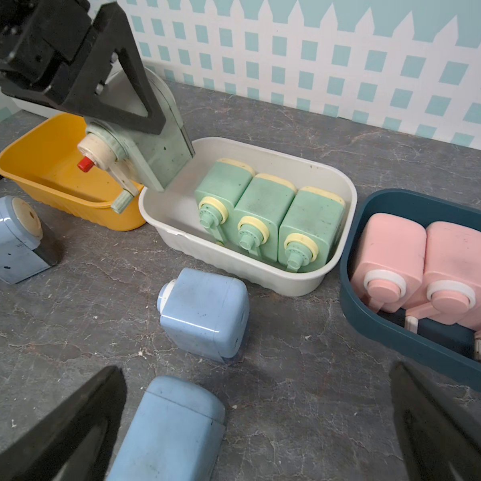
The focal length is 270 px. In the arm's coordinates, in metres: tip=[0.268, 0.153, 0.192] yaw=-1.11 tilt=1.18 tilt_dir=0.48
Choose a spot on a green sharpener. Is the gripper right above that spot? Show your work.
Green sharpener: at (163, 160)
Going straight down, the gripper lands at: (262, 443)
Error right in the image ≈ -0.089 m
Error up in the image ≈ 0.187 m
Image right, in the arm's axes = (cos(yaw), sin(yaw)) = (cos(-1.11), sin(-1.11)) = (0.445, -0.896)
Image up, in the arm's axes = (-sin(yaw), cos(yaw)) = (0.896, 0.445)
Move = error right × image right + error up × image up = -0.089 × (0.445, -0.896) + 0.187 × (0.896, 0.445) = (0.128, 0.163) m
New position = tip + move = (0.268, 0.153) + (0.128, 0.163) = (0.396, 0.316) m
Length of the move = √(0.128² + 0.163²) = 0.207 m
Lined up (within 0.02 m)? 0.207 ≥ 0.02, so no
